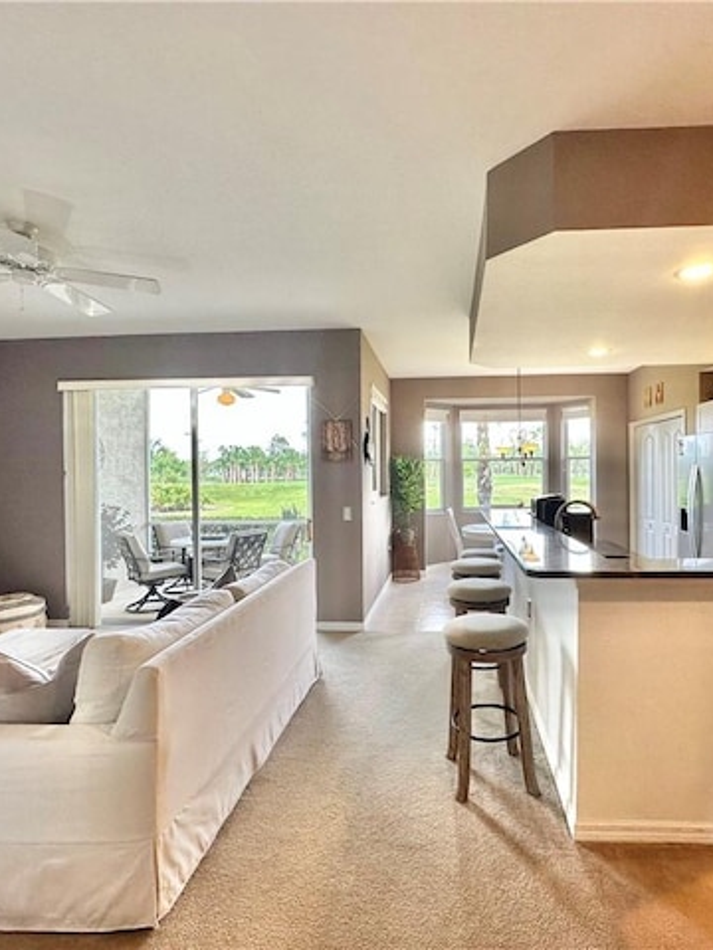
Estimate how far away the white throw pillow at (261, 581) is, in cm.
315.0
